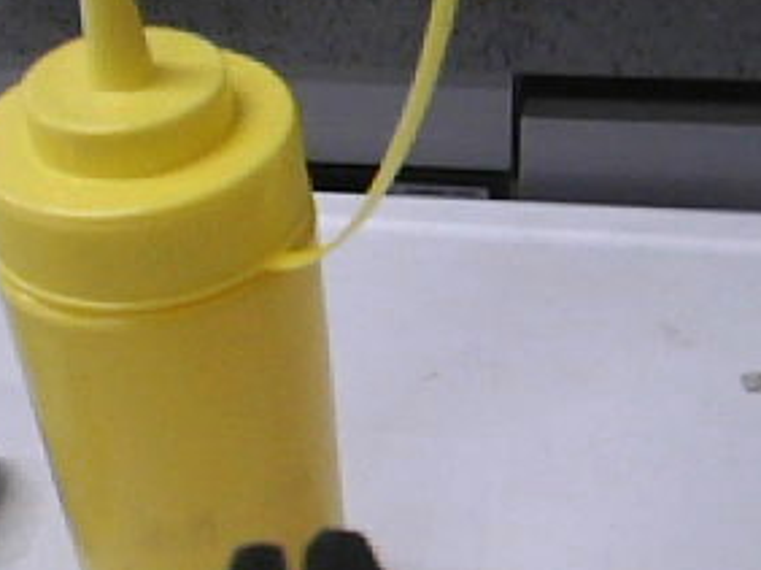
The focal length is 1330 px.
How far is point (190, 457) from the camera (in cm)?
25.8
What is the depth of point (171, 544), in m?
0.273
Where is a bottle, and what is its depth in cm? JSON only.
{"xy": [136, 166], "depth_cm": 22.7}
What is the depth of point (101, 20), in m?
0.229
